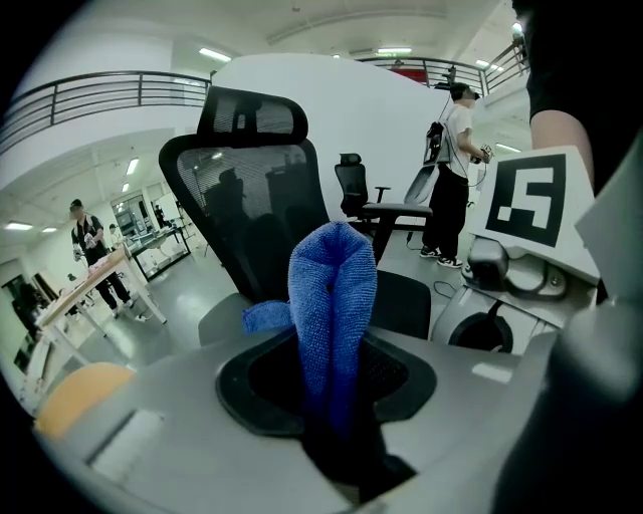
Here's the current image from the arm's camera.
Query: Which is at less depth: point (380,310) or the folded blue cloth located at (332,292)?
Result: The folded blue cloth located at (332,292) is closer.
